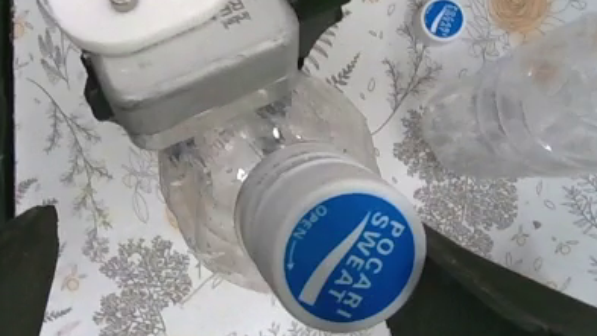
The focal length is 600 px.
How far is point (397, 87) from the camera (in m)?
0.389
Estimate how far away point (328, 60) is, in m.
0.392
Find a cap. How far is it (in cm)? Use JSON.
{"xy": [331, 236], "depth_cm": 10.4}
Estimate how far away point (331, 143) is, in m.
0.141
